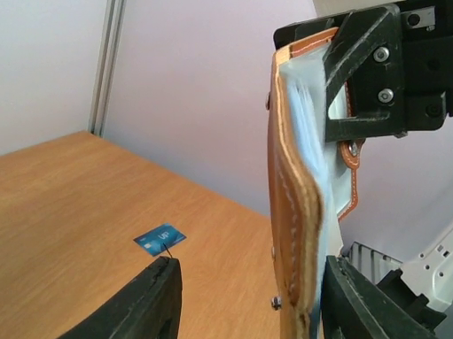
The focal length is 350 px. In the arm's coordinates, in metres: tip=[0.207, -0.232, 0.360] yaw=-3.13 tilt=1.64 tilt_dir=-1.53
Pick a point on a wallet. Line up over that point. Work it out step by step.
Wallet: pixel (311, 171)
Where the gripper would land: (251, 275)
Offset right in the image ≈ 0.004 m
Offset up in the image ≈ 0.000 m
Image right, in the arm's axes = (cos(yaw), sin(yaw)) = (cos(-3.13), sin(-3.13)) = (-1.000, -0.012)
Image up, in the arm's axes = (-sin(yaw), cos(yaw)) = (0.012, -1.000)
Move = offset right * image right + offset up * image up = 0.004 * (-1.000, -0.012) + 0.000 * (0.012, -1.000) = (-0.004, 0.000) m
New position = tip + move = (0.207, -0.232) + (-0.004, 0.000) = (0.203, -0.232) m
Length of the move = sqrt((-0.004)^2 + 0.000^2) = 0.004 m
Lined up to begin with (within 0.02 m)? 0.004 < 0.02, so yes
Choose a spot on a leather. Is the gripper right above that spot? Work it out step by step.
Leather: pixel (296, 195)
Where the gripper would land: (251, 275)
Offset right in the image ≈ 0.002 m
Offset up in the image ≈ -0.004 m
Image right, in the arm's axes = (cos(yaw), sin(yaw)) = (cos(-3.13), sin(-3.13)) = (-1.000, -0.012)
Image up, in the arm's axes = (-sin(yaw), cos(yaw)) = (0.012, -1.000)
Move = offset right * image right + offset up * image up = 0.002 * (-1.000, -0.012) + (-0.004) * (0.012, -1.000) = (-0.002, 0.004) m
New position = tip + move = (0.207, -0.232) + (-0.002, 0.004) = (0.205, -0.228) m
Length of the move = sqrt((-0.002)^2 + 0.004^2) = 0.004 m
Lined up (within 0.02 m)? 0.004 < 0.02, so yes
